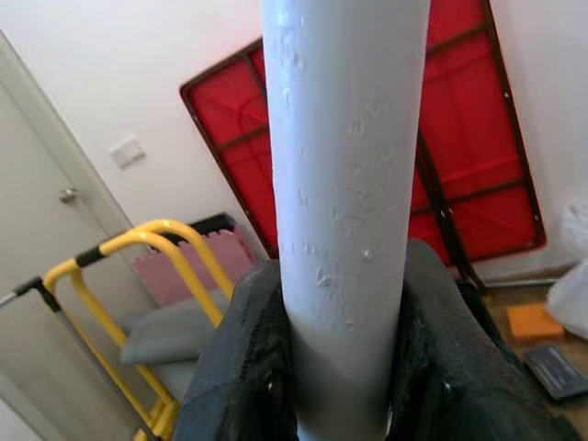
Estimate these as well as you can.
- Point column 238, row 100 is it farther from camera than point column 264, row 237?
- nope
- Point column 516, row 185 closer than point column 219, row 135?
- yep
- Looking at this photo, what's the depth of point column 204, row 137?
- 1133 mm
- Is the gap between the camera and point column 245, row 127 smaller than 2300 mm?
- yep
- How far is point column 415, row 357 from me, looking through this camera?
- 62 mm
